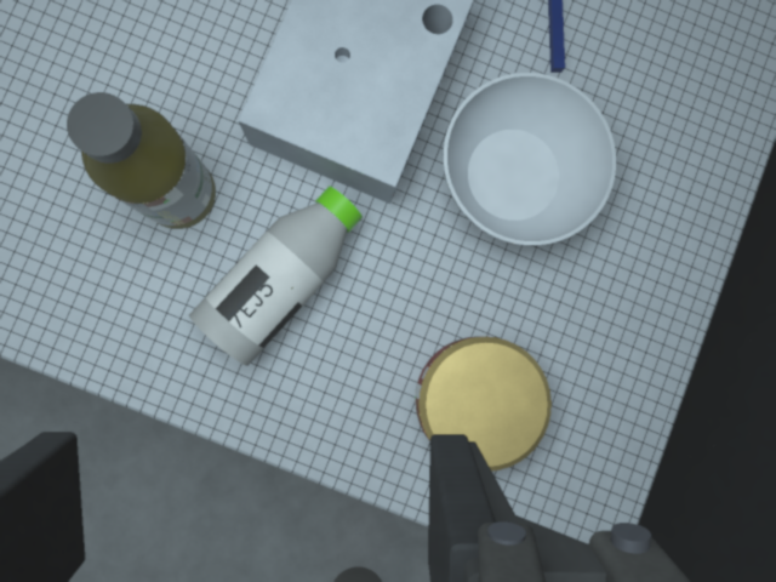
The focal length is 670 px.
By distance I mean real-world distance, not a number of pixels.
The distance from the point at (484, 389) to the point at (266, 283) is 0.151 meters.
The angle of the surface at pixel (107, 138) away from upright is 90°.
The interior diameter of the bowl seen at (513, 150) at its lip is 0.106 meters.
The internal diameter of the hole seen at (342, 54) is 0.010 meters.
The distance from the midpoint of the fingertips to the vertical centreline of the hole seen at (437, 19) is 0.239 meters.
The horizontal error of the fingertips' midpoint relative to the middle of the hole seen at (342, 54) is 0.203 meters.
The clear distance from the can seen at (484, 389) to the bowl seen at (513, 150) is 0.061 meters.
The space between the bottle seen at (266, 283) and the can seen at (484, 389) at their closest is 0.086 meters.
